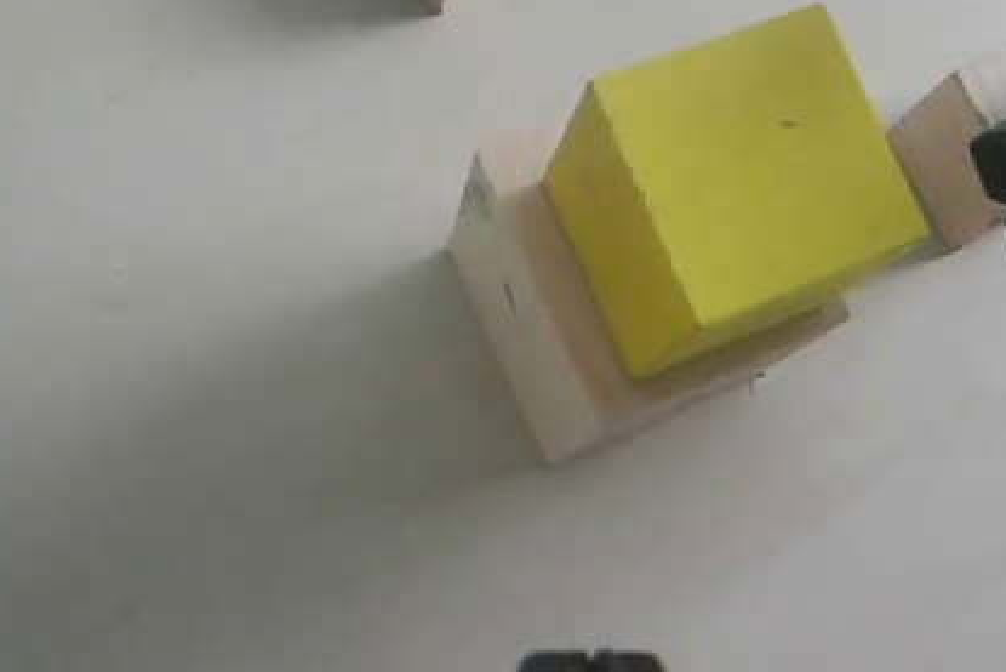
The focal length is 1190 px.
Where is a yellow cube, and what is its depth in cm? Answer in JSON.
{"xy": [726, 180], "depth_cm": 26.0}
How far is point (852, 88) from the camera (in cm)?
27.2
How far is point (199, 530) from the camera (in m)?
0.356
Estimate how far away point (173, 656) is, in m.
0.348
